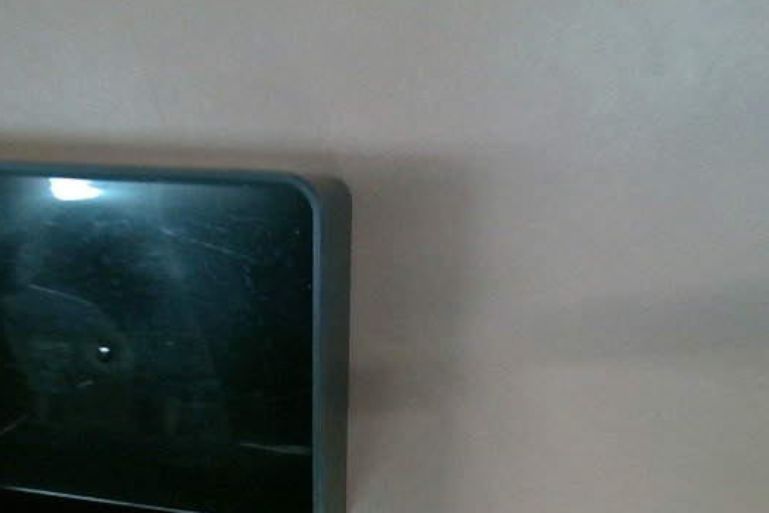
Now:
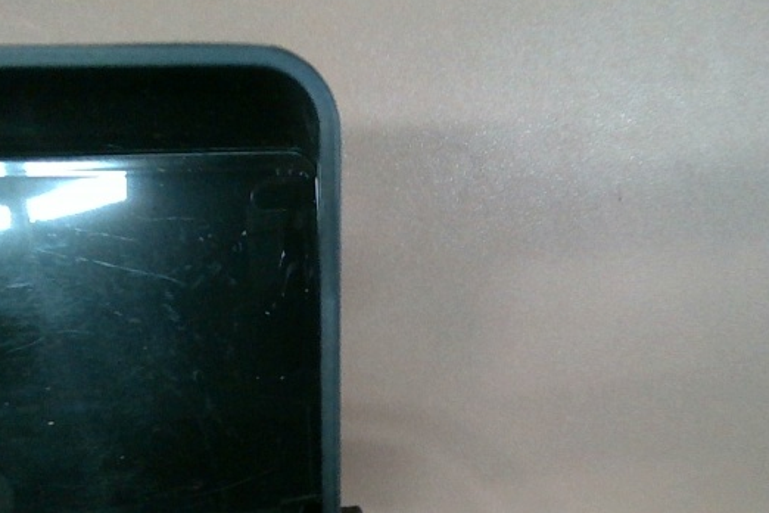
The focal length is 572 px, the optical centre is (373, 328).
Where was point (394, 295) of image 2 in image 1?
[428, 244]
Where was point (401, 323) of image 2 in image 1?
[434, 264]
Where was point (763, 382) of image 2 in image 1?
[737, 313]
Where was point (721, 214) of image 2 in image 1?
[697, 174]
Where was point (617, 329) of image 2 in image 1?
[607, 269]
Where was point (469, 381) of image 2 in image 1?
[486, 308]
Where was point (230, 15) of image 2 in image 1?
[304, 44]
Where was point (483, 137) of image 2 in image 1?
[494, 122]
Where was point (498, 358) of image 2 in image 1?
[509, 291]
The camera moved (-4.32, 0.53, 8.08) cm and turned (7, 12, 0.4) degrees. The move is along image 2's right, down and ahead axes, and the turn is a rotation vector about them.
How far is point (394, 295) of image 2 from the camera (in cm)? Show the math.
Match in image 1: (428, 244)
Lens distortion: small
Corrected for the turn = (428, 244) rotated by (-7, -12, -0.4) degrees = (307, 315)
Parallax in x = 307 - 394 = -87 px
Pixels from centre = 307 - 373 = -66 px
Depth = (focal length × move right - pixels from centre × move ahead) / parallax = (572 × (-4.32) - (-66) × 8.08) / (-87) = (-2471.04 - (-533.28)) / (-87) = -1937.76 / (-87) = 22.3 cm
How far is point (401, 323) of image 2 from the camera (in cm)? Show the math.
Match in image 1: (434, 264)
Lens distortion: small
Corrected for the turn = (434, 264) rotated by (-7, -12, -0.4) degrees = (313, 334)
Parallax in x = 313 - 401 = -88 px
Pixels from centre = 313 - 373 = -60 px
Depth = (focal length × move right - pixels from centre × move ahead) / parallax = (572 × (-4.32) - (-60) × 8.08) / (-88) = (-2471.04 - (-484.8)) / (-88) = -1986.24 / (-88) = 22.6 cm
